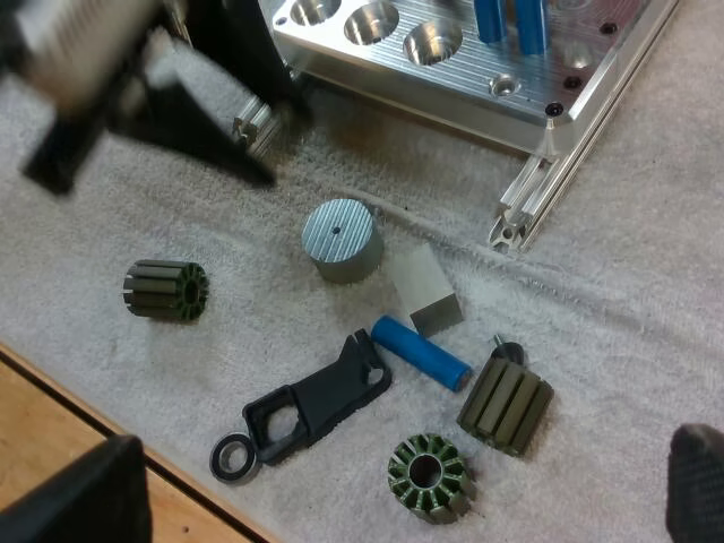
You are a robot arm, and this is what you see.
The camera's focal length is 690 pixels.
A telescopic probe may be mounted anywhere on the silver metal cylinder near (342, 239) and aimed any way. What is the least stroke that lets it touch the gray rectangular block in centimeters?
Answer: 3
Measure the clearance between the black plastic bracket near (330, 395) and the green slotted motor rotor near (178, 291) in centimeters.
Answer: 8
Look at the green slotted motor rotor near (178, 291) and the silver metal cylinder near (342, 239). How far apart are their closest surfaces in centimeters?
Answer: 8
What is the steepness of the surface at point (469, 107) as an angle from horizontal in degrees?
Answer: 84
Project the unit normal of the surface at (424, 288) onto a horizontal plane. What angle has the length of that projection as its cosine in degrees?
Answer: 89
